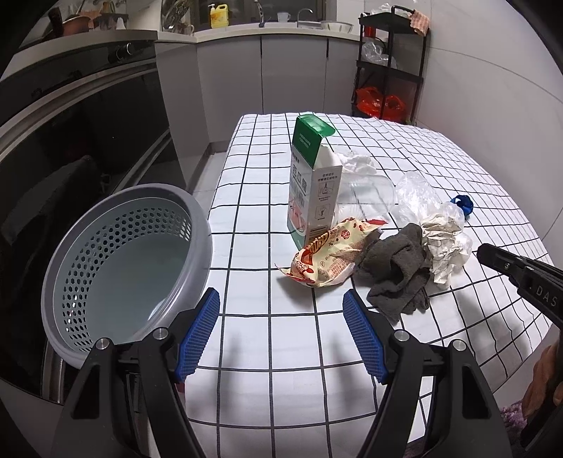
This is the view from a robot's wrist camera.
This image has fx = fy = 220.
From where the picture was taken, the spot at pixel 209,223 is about 24.5 cm away.
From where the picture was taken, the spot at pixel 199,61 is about 82.9 cm away.
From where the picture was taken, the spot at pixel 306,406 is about 11.9 cm away.
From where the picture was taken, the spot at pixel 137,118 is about 45.3 cm away.
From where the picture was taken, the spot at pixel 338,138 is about 42.0 cm away.
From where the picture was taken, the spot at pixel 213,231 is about 23.7 cm away.
